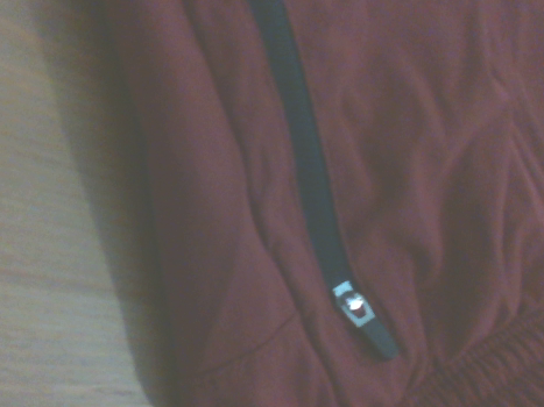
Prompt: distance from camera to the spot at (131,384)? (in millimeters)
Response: About 148 mm

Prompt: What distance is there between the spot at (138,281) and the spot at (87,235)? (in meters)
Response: About 0.015 m

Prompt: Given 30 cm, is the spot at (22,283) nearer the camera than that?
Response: Yes

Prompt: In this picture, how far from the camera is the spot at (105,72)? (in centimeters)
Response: About 15.8 cm

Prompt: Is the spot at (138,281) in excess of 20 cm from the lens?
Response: No

